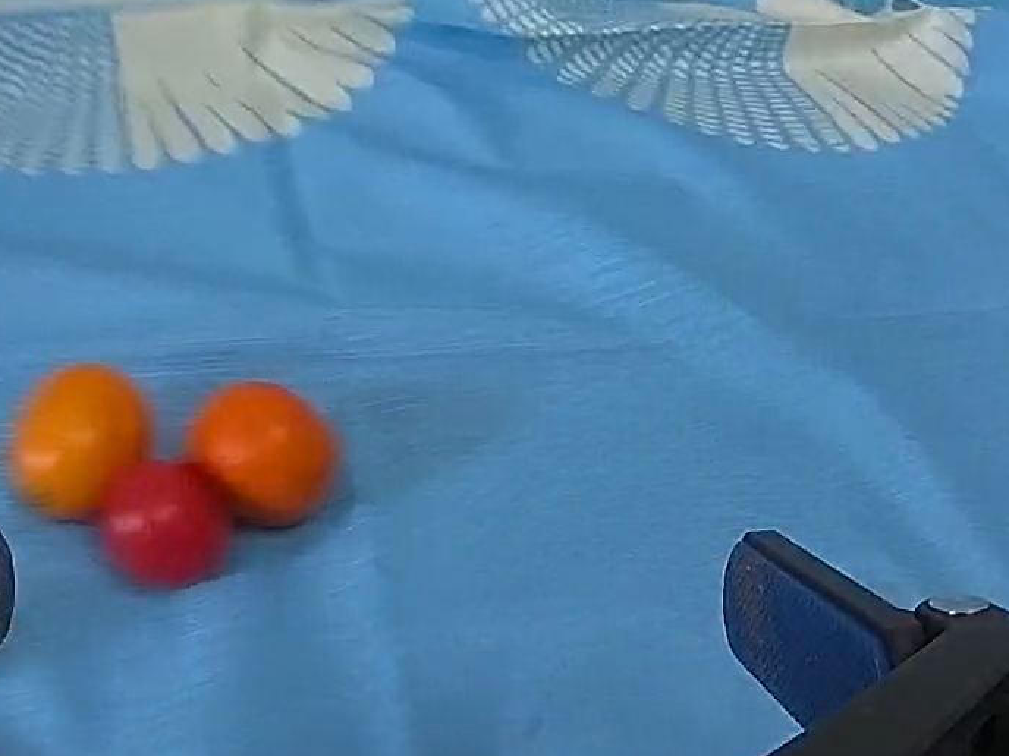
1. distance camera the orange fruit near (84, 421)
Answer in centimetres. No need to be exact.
approximately 26 centimetres
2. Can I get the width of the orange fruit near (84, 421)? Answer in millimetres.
approximately 39 millimetres
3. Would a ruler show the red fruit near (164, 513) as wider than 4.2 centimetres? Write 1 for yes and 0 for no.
0
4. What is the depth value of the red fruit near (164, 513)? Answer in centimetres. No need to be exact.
approximately 24 centimetres
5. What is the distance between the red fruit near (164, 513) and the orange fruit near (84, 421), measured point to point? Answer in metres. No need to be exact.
approximately 0.03 metres
